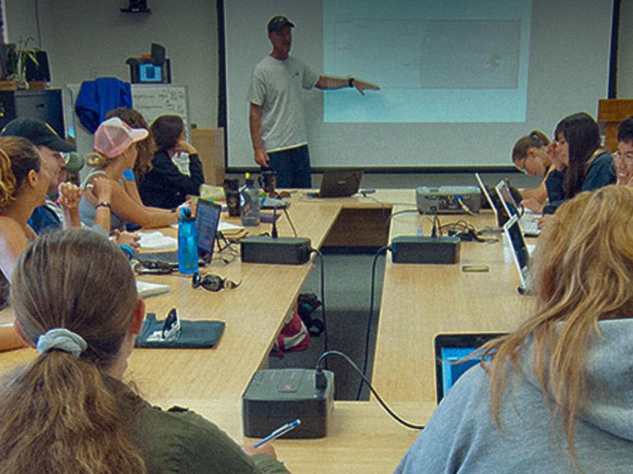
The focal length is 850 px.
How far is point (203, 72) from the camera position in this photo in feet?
23.3

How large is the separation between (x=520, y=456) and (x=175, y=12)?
643 centimetres

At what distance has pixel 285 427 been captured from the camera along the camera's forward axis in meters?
1.65

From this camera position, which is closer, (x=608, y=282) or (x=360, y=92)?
(x=608, y=282)

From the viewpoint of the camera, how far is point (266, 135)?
6454 millimetres

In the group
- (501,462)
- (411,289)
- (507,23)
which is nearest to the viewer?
(501,462)

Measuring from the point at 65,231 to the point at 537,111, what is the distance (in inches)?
237

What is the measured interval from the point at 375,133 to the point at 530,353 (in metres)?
5.90

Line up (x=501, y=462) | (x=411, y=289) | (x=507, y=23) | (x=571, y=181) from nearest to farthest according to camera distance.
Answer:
(x=501, y=462), (x=411, y=289), (x=571, y=181), (x=507, y=23)

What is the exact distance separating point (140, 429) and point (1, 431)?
0.57 feet

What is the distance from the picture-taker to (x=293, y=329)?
3.87 metres

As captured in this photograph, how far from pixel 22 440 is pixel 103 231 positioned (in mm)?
2008

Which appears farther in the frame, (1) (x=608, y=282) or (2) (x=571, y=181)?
(2) (x=571, y=181)

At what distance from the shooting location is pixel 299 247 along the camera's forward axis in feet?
10.8

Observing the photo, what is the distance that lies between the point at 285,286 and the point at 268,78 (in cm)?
355

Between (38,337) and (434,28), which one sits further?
(434,28)

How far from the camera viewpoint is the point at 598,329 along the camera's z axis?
1104mm

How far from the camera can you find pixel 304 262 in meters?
3.34

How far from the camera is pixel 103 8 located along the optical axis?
7.10 metres

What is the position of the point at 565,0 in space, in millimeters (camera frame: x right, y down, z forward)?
(1909, -1823, 6648)

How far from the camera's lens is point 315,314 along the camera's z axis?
4818 mm

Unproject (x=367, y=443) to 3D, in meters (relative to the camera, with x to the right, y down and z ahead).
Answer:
(0.10, 0.41, 1.69)

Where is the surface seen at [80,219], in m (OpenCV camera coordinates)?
(-1.08, -0.08, 3.87)
